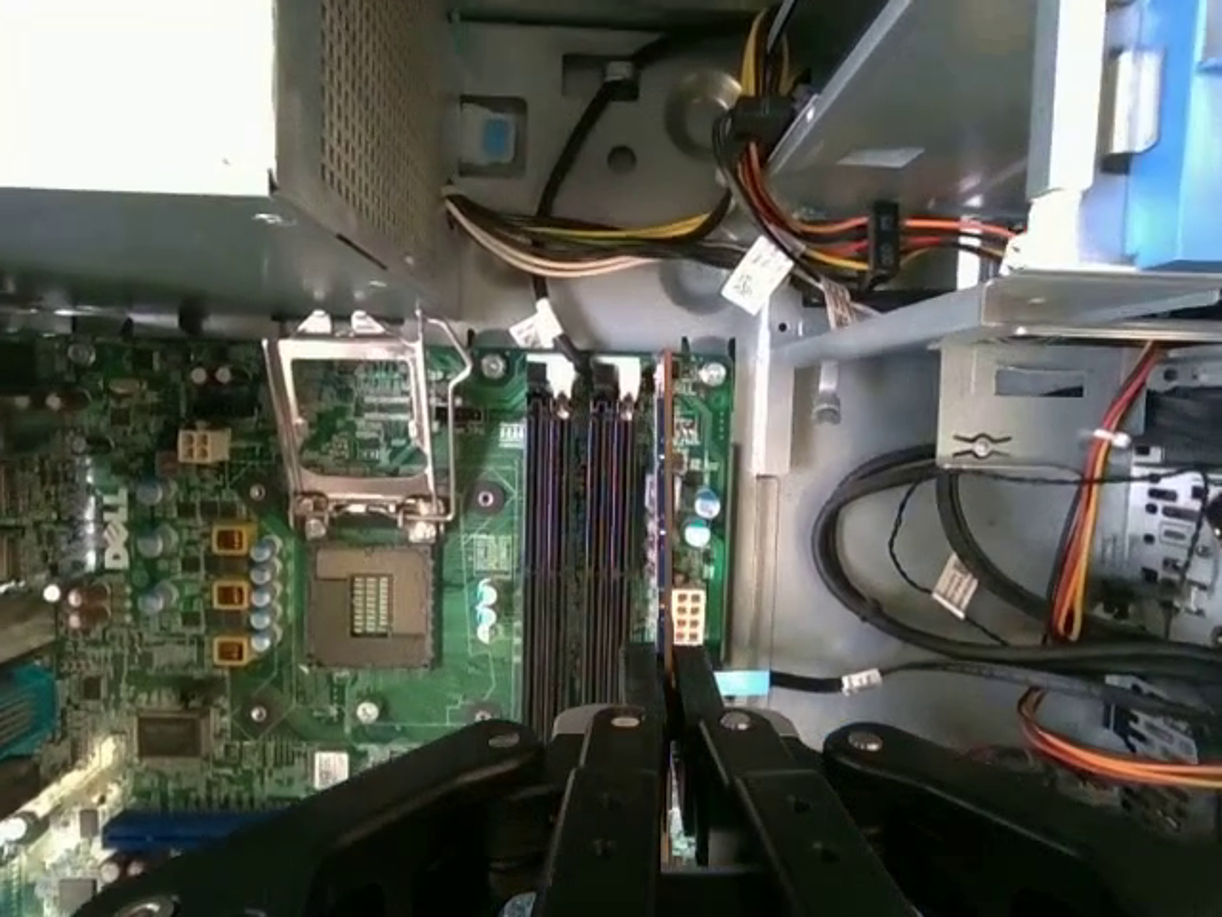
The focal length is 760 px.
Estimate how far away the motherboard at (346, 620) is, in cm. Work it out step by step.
True span ≈ 22.3 cm
Opposite edges: (54, 620), (726, 620)
Apparent span = 726 − 54 = 672 px
Depth = focal length × true span / apparent span = 760 × 22.3 / 672 = 25.2 cm
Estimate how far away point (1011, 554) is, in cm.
26.9
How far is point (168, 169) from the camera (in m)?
0.10
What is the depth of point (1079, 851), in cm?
8.2
